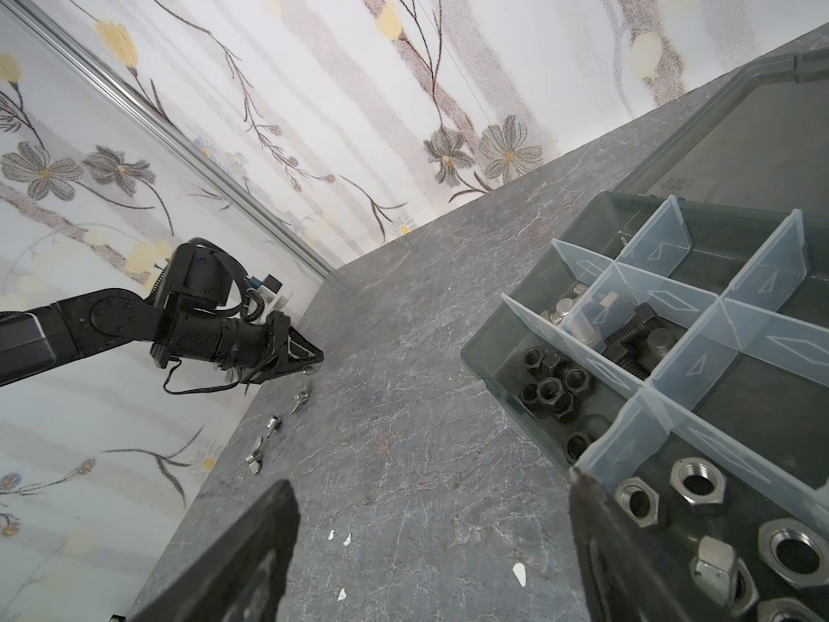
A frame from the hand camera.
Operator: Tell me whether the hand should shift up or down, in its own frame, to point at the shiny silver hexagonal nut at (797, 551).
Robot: It's down.
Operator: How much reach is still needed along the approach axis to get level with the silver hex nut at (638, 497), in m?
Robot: About 0.073 meters.
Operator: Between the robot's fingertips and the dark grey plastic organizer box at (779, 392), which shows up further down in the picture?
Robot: In the picture, the robot's fingertips appear further down.
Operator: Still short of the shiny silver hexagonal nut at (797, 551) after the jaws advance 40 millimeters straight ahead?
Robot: no
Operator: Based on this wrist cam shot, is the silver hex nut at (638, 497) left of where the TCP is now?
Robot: no
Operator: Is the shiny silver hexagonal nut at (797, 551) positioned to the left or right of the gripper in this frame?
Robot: Right, judging by the image.
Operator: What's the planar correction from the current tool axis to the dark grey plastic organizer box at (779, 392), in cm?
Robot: Shift 19.7 centimeters right and 4.5 centimeters down.
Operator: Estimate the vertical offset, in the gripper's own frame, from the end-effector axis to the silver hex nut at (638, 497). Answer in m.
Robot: It's 0.104 meters down.
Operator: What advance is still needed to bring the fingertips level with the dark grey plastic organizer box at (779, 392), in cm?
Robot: Around 9.0 centimeters forward.
